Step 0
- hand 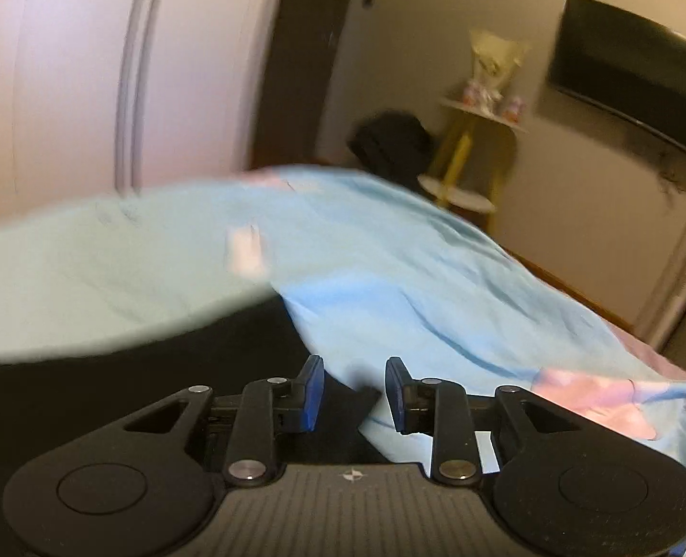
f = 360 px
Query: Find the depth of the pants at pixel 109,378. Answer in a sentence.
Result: From the lens, the pants at pixel 109,378 are about 7.7 inches away.
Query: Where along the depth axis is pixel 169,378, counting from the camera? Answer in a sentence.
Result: By my estimate, pixel 169,378 is 8.3 inches from the camera.
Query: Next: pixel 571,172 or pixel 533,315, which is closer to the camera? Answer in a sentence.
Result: Comparing how far pixel 571,172 and pixel 533,315 are from the camera, the nearer is pixel 533,315.
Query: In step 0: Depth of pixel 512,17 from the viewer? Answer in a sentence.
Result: The depth at pixel 512,17 is 50.7 inches.
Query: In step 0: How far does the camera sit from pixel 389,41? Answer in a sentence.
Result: Pixel 389,41 appears at a camera distance of 71.0 inches.
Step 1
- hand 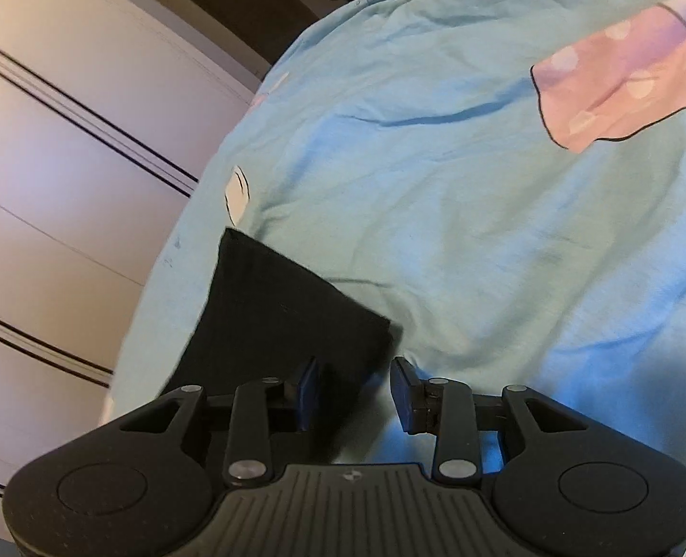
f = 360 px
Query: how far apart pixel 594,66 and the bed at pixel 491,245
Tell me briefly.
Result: Straight-line distance, pixel 594,66 to the bed at pixel 491,245: 4.2 inches.
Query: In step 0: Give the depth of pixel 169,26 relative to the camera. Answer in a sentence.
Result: In camera coordinates, pixel 169,26 has a depth of 30.9 inches.
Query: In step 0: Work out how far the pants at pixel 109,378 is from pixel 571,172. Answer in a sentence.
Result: The distance from the pants at pixel 109,378 to pixel 571,172 is 70.3 inches.
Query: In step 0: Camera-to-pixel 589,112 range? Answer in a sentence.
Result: By my estimate, pixel 589,112 is 47.6 inches from the camera.
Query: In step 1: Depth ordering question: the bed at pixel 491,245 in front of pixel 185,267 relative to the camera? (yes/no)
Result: yes
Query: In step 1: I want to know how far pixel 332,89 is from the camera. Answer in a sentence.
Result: The estimated depth of pixel 332,89 from the camera is 12.4 inches.
